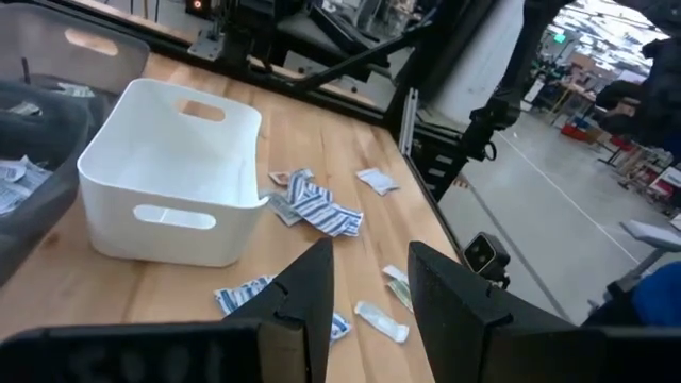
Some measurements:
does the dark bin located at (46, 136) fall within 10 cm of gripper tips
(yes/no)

No

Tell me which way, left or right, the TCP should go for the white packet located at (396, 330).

right

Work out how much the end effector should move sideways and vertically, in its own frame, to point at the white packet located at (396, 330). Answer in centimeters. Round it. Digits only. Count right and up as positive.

4, -16

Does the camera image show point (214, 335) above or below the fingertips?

Below

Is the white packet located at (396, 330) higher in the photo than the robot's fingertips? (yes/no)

No

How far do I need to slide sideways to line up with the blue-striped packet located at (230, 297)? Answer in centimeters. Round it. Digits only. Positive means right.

-10

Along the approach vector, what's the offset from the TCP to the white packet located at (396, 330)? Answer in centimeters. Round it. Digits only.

14

